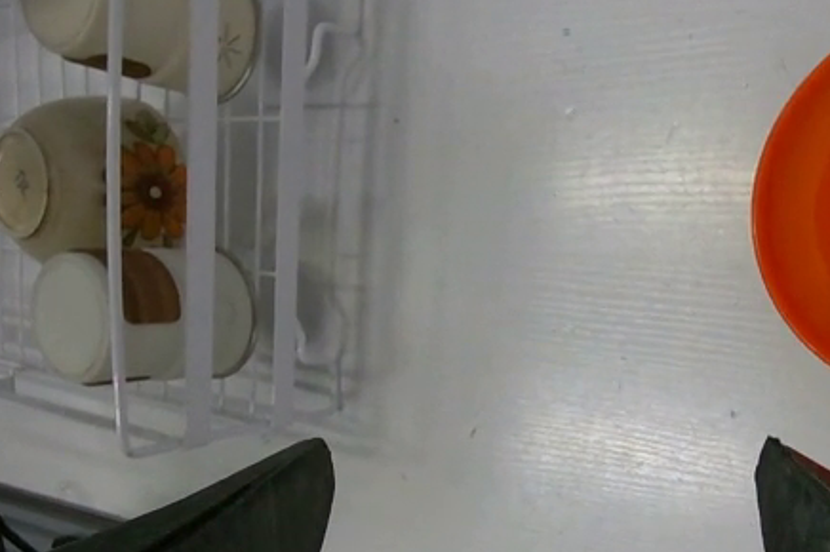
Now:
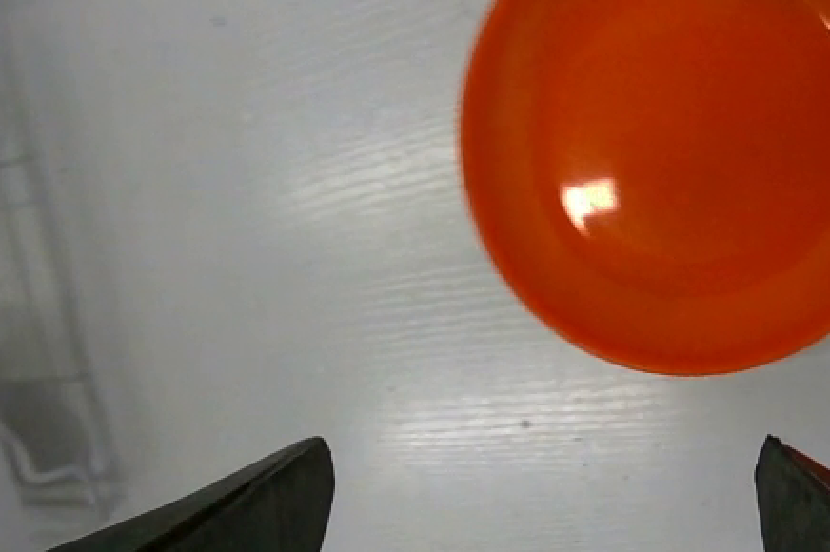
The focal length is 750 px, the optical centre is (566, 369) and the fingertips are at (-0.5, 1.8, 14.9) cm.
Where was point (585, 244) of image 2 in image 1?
out of view
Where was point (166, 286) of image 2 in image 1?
[453, 231]
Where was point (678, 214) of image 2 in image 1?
out of view
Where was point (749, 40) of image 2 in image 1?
out of view
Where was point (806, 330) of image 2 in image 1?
out of view
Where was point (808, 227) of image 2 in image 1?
out of view
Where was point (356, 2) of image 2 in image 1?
[688, 40]
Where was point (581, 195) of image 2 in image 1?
out of view
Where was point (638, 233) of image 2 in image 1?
out of view
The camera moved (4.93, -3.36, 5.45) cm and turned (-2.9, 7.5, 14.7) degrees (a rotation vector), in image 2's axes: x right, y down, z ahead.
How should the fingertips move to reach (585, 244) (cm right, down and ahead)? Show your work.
Same point in image 1: out of view, so can't triangulate
Depth ~ 26.4 cm
Right of the camera = (x - centre x) * depth / focal length = (585 - 566) * 26.4 / 750 = 0.7 cm
Down from the camera = (y - centre y) * depth / focal length = (244 - 369) * 26.4 / 750 = -4.4 cm
Offset = (right, down, depth) - fingertips = (0.7, -4.4, 26.4) - (-0.5, 1.8, 14.9) = (1.2, -6.2, 11.5) cm
Is that point where the fingertips would close? no
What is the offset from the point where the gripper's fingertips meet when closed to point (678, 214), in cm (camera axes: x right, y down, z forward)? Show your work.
Same point in image 1: out of view, so can't triangulate
Depth ~ 25.4 cm
Right of the camera = (x - centre x) * depth / focal length = (678 - 566) * 25.4 / 750 = 3.8 cm
Down from the camera = (y - centre y) * depth / focal length = (214 - 369) * 25.4 / 750 = -5.2 cm
Offset = (right, down, depth) - fingertips = (3.8, -5.2, 25.4) - (-0.5, 1.8, 14.9) = (4.3, -7.0, 10.5) cm
Is that point where the fingertips would close? no
